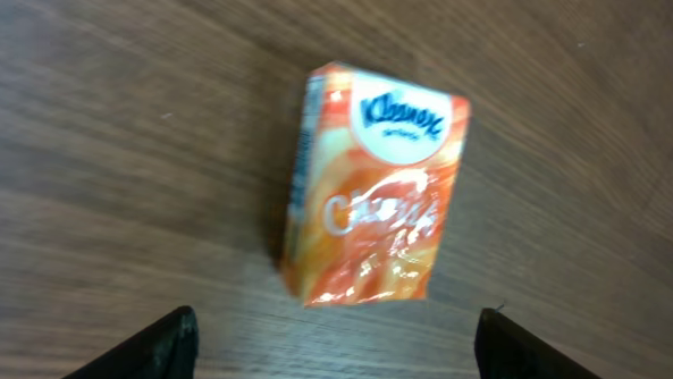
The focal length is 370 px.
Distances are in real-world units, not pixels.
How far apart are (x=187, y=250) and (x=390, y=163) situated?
0.071 metres

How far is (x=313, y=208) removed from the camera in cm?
10.8

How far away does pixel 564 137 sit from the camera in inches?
7.51

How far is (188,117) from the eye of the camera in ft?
0.368

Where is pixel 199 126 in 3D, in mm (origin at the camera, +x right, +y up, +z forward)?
(-43, 20, 114)

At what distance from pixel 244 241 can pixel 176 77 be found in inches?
2.24

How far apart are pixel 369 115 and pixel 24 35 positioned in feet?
0.296

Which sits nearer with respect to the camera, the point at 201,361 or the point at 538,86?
the point at 201,361

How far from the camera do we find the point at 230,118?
11.7 centimetres

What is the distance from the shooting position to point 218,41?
11.1 centimetres

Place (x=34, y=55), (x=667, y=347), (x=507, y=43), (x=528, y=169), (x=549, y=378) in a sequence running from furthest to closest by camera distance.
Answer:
(x=667, y=347) → (x=528, y=169) → (x=507, y=43) → (x=34, y=55) → (x=549, y=378)

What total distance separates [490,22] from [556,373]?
0.454 ft

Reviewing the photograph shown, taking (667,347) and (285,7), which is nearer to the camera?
(285,7)

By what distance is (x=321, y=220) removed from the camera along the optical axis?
108mm

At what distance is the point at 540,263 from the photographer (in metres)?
0.205

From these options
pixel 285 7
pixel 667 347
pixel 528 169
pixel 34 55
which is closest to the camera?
pixel 34 55

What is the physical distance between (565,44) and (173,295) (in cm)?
20.3

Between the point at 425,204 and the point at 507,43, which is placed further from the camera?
the point at 507,43

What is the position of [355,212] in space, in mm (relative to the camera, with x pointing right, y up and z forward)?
(6, -7, 110)

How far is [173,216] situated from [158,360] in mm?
50

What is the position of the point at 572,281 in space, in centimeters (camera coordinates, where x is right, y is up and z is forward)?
(14.5, -5.7, 22.4)

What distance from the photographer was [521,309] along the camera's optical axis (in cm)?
20.7

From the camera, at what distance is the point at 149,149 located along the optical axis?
0.109 metres
